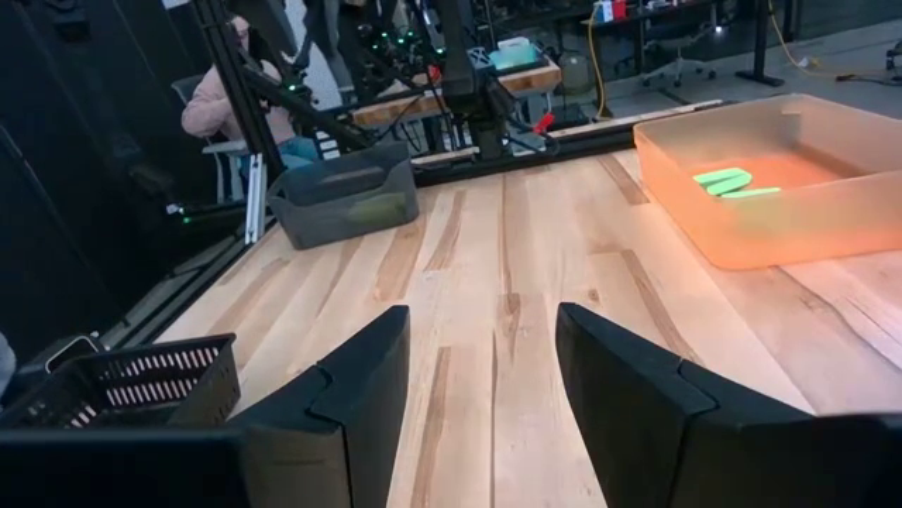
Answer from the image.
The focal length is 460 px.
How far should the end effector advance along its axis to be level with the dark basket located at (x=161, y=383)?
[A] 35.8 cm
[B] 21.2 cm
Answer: B
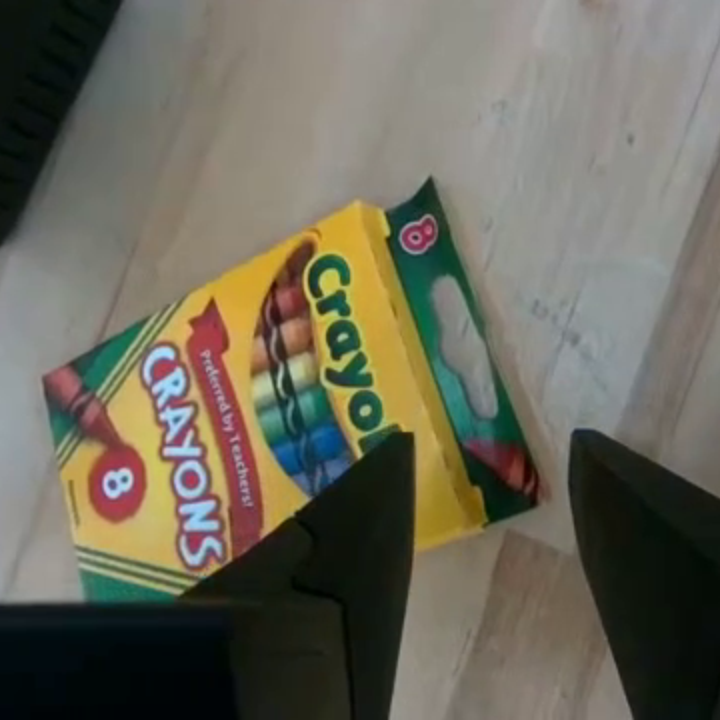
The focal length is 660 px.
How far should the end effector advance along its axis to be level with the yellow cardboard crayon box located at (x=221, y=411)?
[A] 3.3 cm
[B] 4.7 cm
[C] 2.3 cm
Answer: A
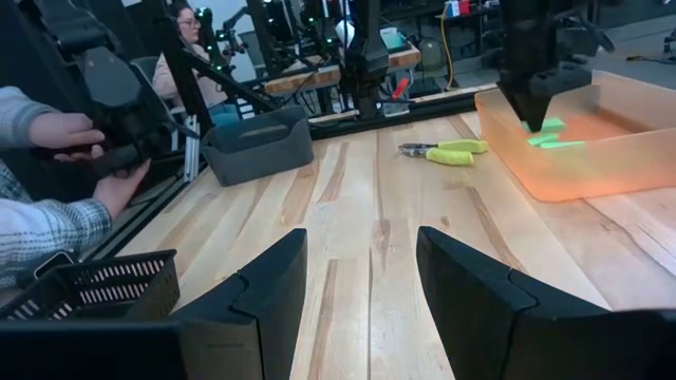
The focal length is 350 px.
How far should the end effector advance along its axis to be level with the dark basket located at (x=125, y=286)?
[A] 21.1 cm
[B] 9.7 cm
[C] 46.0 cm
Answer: A
